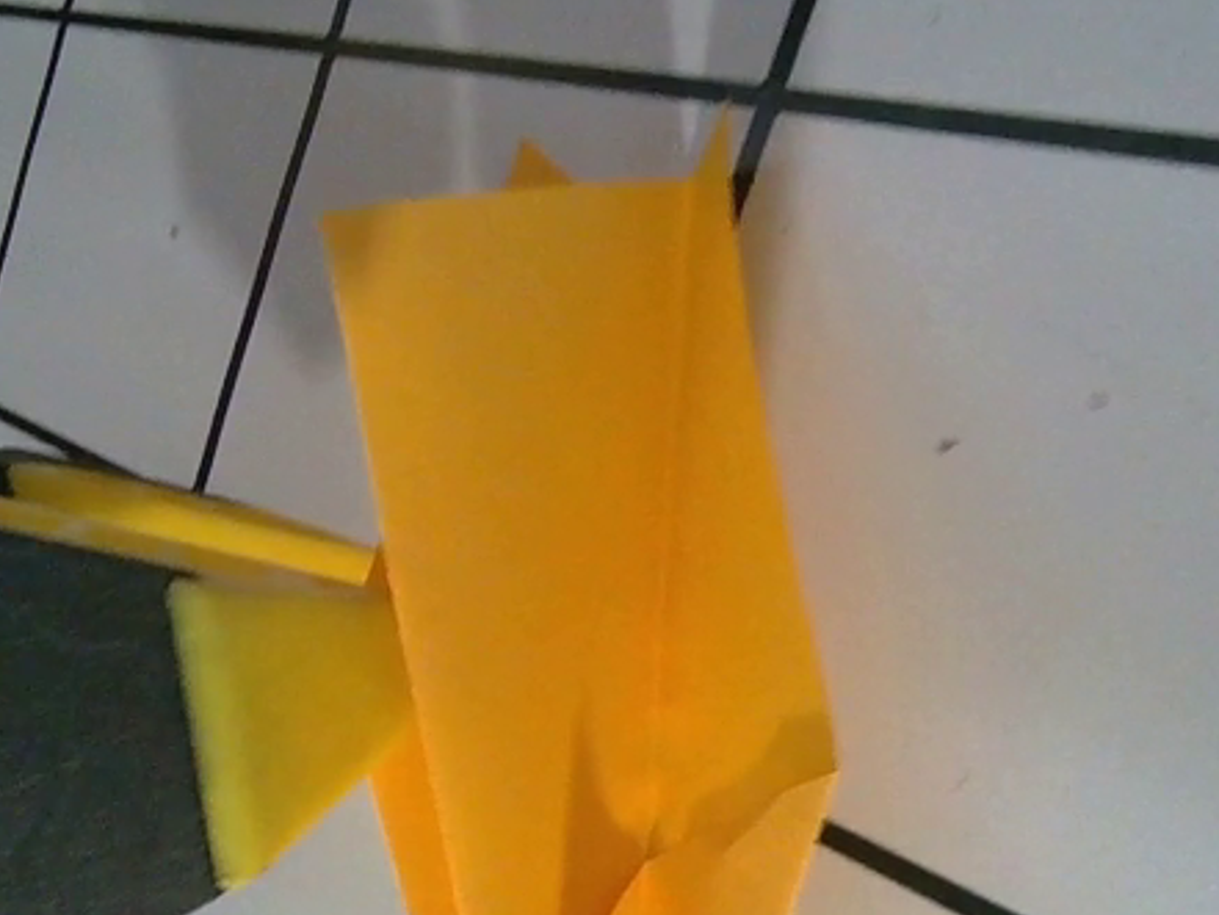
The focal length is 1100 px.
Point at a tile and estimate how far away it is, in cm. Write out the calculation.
Pixel: (1073, 385)
Opposite edges: (1001, 901), (1096, 158)
Size in pixels = √((1096 - 1001)² + (901 - 158)²) = 749 px
True size ≈ 9.8 cm
Depth = focal length × true size / size in pixels = 1100 × 9.8 / 749 = 14.4 cm
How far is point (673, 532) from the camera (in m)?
0.171
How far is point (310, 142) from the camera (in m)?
0.223
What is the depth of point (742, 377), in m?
0.166
